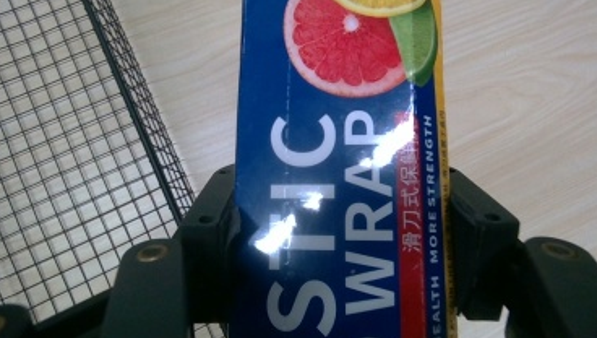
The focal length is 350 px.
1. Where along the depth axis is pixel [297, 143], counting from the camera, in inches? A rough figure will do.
3 in
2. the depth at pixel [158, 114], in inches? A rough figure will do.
10 in
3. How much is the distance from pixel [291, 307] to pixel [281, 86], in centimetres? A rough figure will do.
4 cm
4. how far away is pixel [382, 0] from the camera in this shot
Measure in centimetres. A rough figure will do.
7 cm
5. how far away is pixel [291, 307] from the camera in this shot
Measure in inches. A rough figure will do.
3 in
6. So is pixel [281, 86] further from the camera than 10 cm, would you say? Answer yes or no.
no
